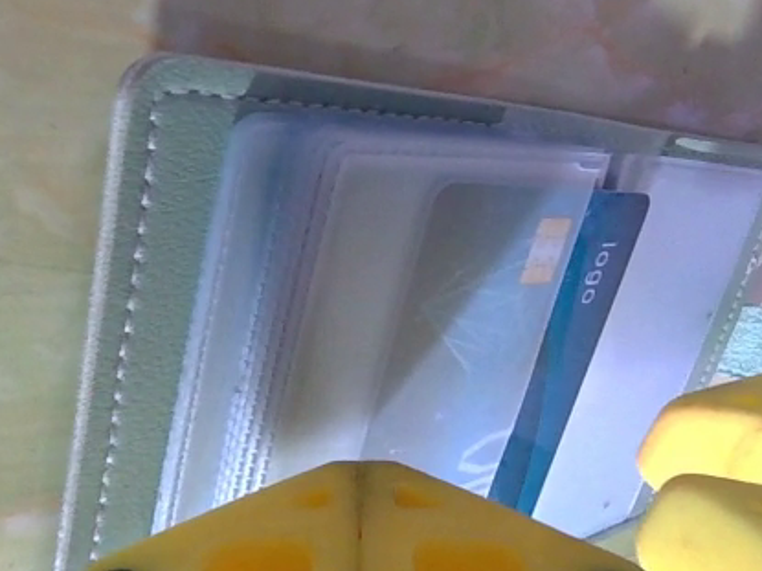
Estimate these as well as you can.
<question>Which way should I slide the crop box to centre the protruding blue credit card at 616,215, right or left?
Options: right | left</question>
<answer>right</answer>
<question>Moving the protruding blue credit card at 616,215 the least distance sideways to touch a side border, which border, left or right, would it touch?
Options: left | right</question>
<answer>right</answer>
